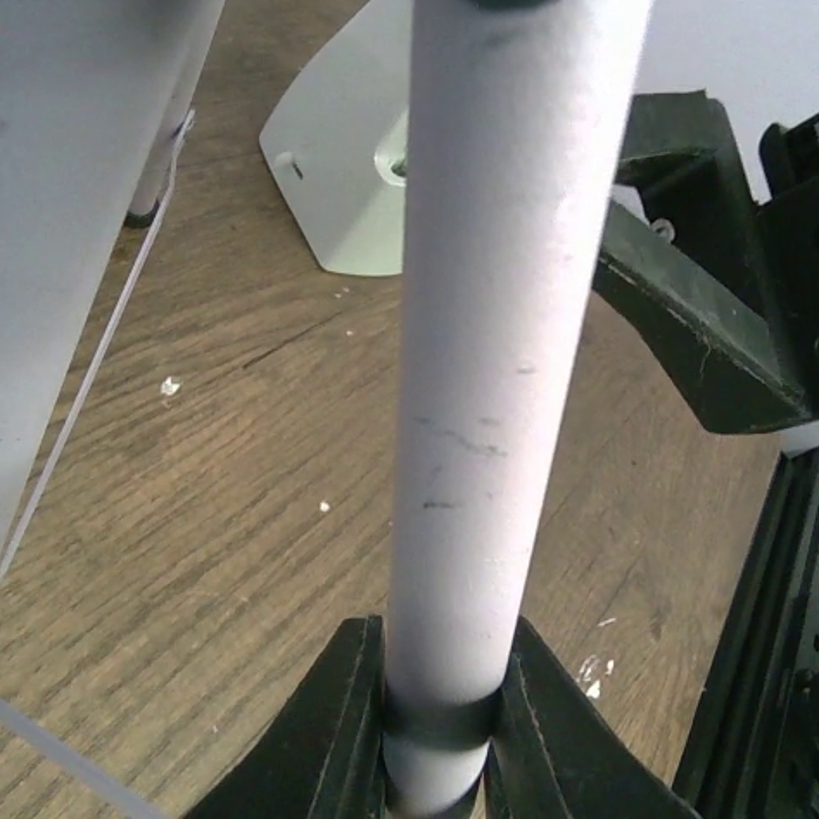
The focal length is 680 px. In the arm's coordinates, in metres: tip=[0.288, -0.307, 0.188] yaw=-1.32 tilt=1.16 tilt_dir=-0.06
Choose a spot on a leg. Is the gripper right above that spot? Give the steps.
Leg: pixel (519, 88)
Where the gripper would land: (125, 792)
Error right in the image ≈ -0.039 m (as if seen from straight overhead; perspective puts the point's pixel right of the landing spot)
Error up in the image ≈ 0.008 m
Image right, in the arm's axes = (cos(yaw), sin(yaw)) = (cos(-1.32), sin(-1.32)) = (0.248, -0.969)
Image up, in the arm's axes = (-sin(yaw), cos(yaw)) = (0.969, 0.248)
Move = error right * image right + error up * image up = -0.039 * (0.248, -0.969) + 0.008 * (0.969, 0.248) = (-0.002, 0.040) m
Goal = tip + move = (0.288, -0.307) + (-0.002, 0.040) = (0.286, -0.267) m
Distance to move = sqrt((-0.002)^2 + 0.040^2) = 0.040 m
Lined up (within 0.02 m)? 0.040 >= 0.02, so no
